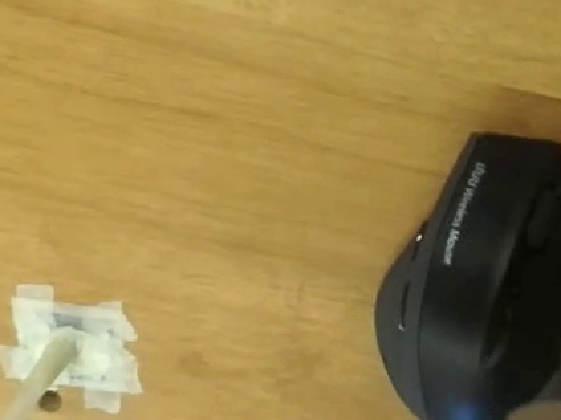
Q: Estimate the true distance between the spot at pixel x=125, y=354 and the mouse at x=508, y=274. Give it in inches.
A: 5.5 in
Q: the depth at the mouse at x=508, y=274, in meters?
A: 0.261 m
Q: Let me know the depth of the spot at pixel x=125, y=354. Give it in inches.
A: 13.2 in
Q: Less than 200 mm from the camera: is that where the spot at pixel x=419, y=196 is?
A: No
